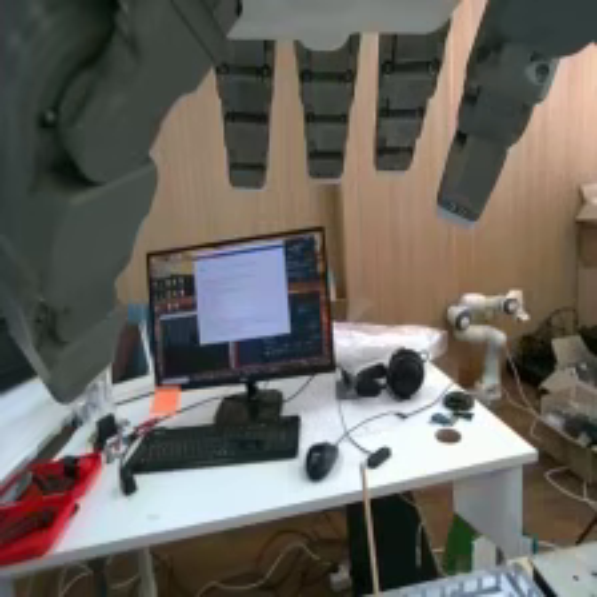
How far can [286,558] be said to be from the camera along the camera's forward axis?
61.93 inches

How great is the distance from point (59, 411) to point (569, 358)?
2.674 meters

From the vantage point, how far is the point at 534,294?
2.763m

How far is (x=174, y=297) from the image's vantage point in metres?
1.076

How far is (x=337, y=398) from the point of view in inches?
43.24

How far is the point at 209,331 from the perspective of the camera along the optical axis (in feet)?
3.508

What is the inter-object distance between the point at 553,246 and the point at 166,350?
2.881 meters

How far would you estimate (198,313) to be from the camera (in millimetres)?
1071

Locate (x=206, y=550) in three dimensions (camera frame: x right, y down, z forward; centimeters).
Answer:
(-43.6, 86.9, 165.4)

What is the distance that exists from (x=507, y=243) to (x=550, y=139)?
65.9cm

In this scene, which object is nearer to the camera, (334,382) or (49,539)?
(49,539)

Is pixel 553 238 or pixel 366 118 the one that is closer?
pixel 366 118

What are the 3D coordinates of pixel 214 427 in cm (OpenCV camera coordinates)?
(-24.1, 27.0, 100.1)

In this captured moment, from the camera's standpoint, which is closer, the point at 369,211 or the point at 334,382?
the point at 334,382

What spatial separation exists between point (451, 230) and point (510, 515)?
6.675 feet

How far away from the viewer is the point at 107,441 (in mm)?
1011

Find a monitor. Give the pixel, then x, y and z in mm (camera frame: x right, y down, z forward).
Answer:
(243, 313), at (-170, 35, 1063)

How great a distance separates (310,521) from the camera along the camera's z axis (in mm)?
1734
